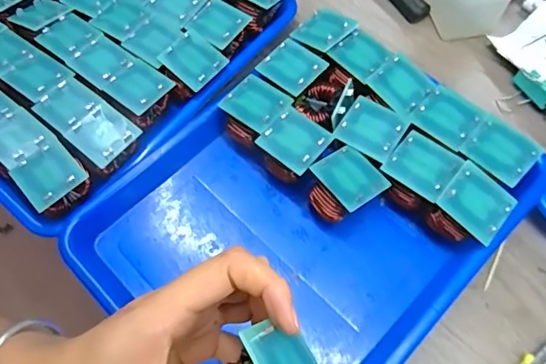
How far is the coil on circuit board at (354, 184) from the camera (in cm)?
37.6
